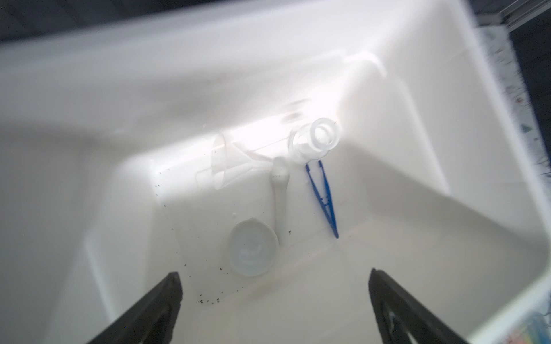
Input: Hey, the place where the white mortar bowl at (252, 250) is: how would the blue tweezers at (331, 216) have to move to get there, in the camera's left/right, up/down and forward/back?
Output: left: 113 millimetres, down: 37 millimetres, back: 24 millimetres
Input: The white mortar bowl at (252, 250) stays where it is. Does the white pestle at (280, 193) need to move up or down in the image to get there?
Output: down
